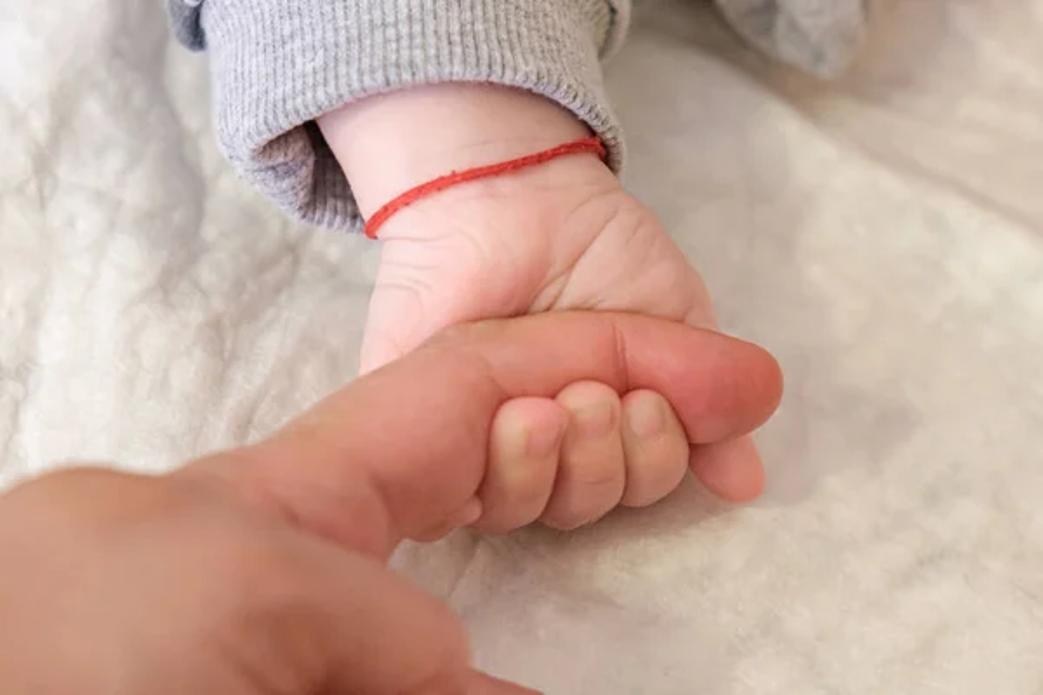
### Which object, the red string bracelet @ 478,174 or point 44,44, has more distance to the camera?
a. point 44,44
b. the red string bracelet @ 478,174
a.

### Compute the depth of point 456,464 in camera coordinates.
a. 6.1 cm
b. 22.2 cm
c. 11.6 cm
b.

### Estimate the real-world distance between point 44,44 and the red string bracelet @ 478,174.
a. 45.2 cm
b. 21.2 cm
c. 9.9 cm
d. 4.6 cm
c.

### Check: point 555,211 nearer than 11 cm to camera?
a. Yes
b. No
b.

